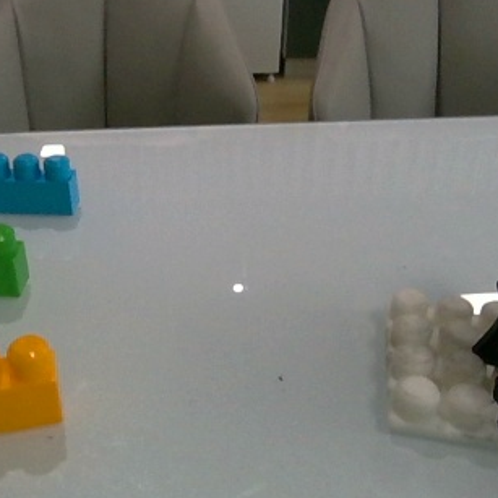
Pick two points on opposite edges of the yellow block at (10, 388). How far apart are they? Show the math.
Real span ≈ 5.2 cm
Edges: (5, 354), (17, 431)
Span in pixels = √((17 − 5)² + (431 − 354)²) = 78 px
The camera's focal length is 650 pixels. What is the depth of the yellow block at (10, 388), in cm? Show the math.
Depth = focal length × real span / span in pixels = 650 × 5.2 / 78 = 43.3 cm
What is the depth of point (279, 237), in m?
0.632
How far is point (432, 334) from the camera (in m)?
0.465
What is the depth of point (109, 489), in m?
0.383
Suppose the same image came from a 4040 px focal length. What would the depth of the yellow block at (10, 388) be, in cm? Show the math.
Depth = focal length × real span / span in pixels = 4040 × 5.2 / 78 = 269.3 cm
